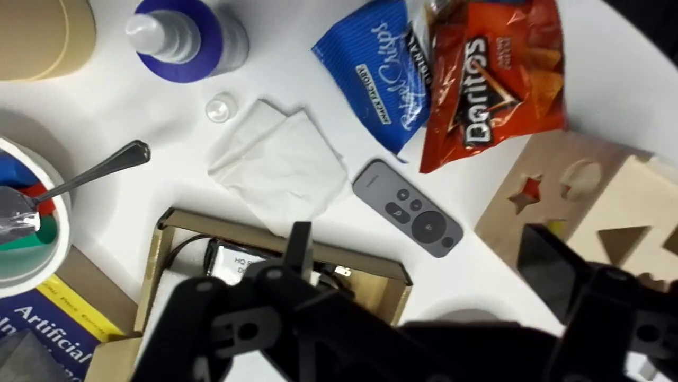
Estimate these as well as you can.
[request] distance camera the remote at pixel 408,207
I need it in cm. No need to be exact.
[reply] Estimated at 42 centimetres.
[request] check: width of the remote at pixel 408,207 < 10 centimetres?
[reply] yes
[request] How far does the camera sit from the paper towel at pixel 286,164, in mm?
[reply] Around 398 millimetres.
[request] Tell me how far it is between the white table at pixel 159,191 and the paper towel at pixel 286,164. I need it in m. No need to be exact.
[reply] Roughly 0.13 metres in a straight line.
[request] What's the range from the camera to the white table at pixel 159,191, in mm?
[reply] That's 399 millimetres.
